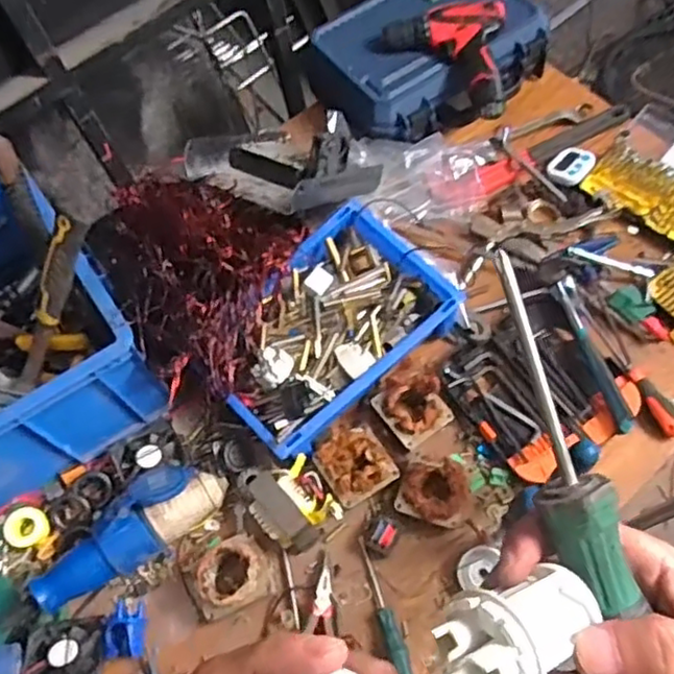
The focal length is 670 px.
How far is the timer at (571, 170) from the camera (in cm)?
103.8
